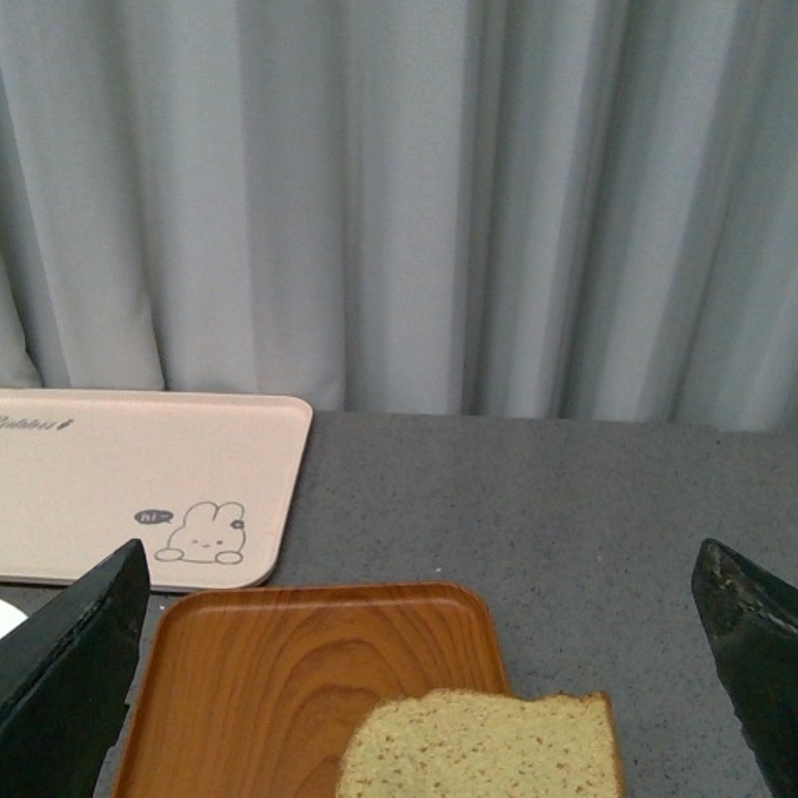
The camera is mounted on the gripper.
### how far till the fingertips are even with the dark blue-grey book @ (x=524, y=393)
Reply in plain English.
No dark blue-grey book in view, so I can't say.

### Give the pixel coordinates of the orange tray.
(x=295, y=667)

